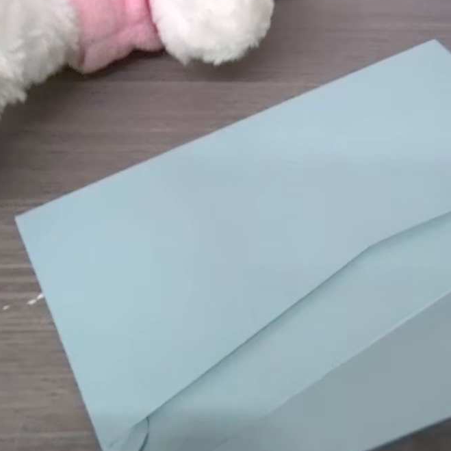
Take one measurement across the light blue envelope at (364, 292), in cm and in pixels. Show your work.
Actual span ≈ 13.9 cm
Opposite edges: (284, 102), (422, 428)
Apparent span = sqrt((422 - 284)^2 + (428 - 102)^2) = 354 px
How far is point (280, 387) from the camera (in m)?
0.143
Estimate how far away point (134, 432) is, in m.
0.135
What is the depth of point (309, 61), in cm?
22.8
